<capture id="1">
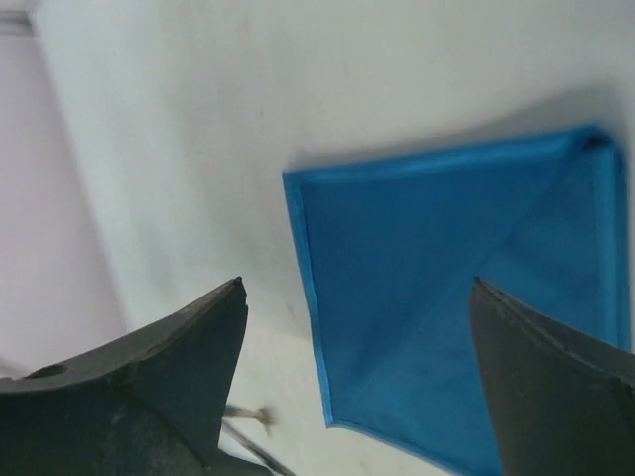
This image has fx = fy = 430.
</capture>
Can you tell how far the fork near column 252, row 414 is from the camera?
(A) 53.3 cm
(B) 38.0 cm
(A)
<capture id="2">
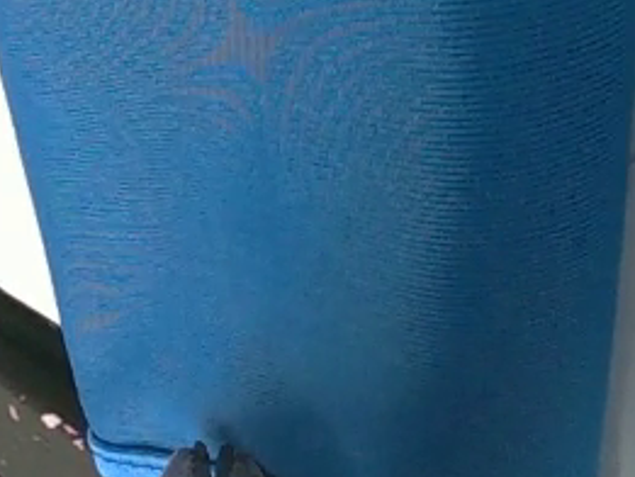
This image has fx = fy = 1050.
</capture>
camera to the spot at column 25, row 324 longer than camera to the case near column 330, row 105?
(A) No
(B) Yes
(B)
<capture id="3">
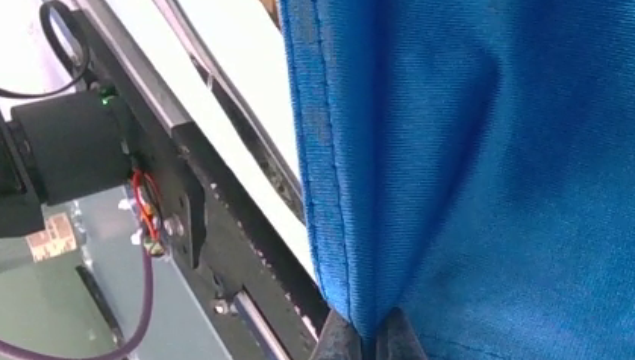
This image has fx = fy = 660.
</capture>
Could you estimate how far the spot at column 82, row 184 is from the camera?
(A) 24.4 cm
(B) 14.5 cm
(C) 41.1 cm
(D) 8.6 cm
(C)
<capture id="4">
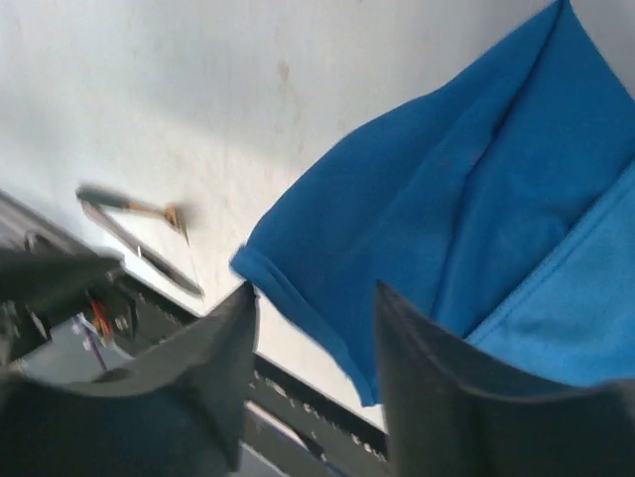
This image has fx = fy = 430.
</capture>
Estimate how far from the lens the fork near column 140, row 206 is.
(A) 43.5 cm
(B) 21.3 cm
(A)
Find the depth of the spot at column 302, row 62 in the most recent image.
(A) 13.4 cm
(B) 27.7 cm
(B)
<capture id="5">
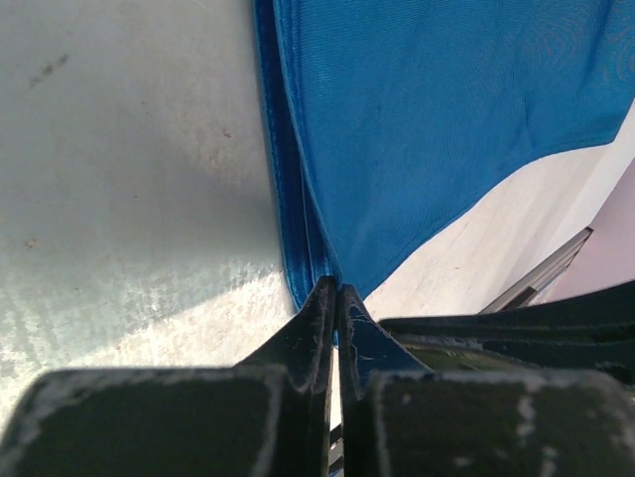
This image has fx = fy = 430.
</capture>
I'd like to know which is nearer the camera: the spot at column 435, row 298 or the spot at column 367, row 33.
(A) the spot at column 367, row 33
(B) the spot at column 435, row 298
(A)
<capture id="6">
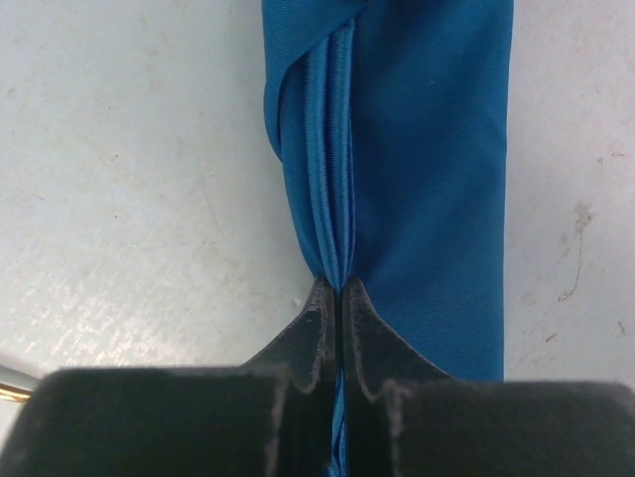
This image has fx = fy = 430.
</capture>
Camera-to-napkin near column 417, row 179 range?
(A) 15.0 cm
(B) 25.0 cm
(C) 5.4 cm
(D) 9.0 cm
(A)
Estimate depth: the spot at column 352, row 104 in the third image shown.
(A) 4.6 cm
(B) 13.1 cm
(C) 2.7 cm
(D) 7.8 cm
(B)
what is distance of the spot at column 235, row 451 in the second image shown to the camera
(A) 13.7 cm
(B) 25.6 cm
(A)
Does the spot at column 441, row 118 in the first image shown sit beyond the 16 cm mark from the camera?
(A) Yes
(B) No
(A)
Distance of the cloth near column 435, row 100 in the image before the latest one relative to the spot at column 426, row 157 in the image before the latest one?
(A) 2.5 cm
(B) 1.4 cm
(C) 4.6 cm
(A)
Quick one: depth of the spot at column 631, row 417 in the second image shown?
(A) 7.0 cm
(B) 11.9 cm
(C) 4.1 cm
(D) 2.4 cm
(B)
